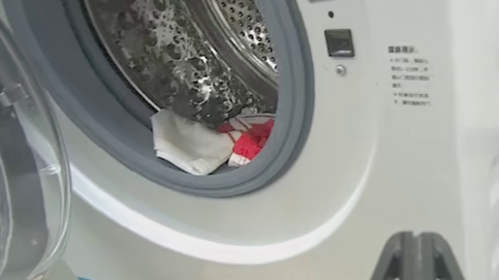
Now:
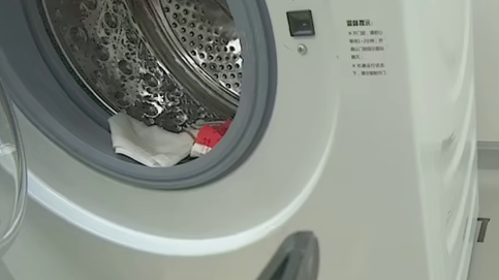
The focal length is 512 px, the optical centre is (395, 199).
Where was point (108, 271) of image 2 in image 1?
[152, 266]
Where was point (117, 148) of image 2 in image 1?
[157, 151]
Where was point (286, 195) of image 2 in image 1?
[324, 213]
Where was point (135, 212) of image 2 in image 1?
[176, 213]
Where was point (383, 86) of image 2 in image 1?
[426, 116]
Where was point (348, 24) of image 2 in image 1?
[390, 50]
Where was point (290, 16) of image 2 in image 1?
[329, 34]
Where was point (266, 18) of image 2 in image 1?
[302, 35]
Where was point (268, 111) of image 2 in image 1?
[305, 129]
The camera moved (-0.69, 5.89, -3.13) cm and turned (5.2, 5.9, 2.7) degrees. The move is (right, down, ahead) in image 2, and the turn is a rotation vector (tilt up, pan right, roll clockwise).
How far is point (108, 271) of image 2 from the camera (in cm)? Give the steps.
Same point in image 1: (152, 266)
Lens distortion: small
Without the rotation = (152, 266) rotated by (-5.2, -5.9, -2.7) degrees = (84, 333)
Disparity in y = 333 − 271 = 62 px
Pixels from centre = 333 − 199 = 134 px
Depth = (focal length × move down − pixels from centre × move ahead) / disparity = (512 × 5.89 − 134 × (-3.13)) / 62 = (3015.68 − (-419.42)) / 62 = 3435.1 / 62 = 55.4 cm
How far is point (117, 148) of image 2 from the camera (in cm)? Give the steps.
Same point in image 1: (157, 151)
Lens distortion: small
Without the rotation = (157, 151) rotated by (-5.2, -5.9, -2.7) degrees = (89, 209)
Disparity in y = 209 − 148 = 61 px
Pixels from centre = 209 − 199 = 10 px
Depth = (focal length × move down − pixels from centre × move ahead) / disparity = (512 × 5.89 − 10 × (-3.13)) / 61 = (3015.68 − (-31.3)) / 61 = 3046.98 / 61 = 50.0 cm
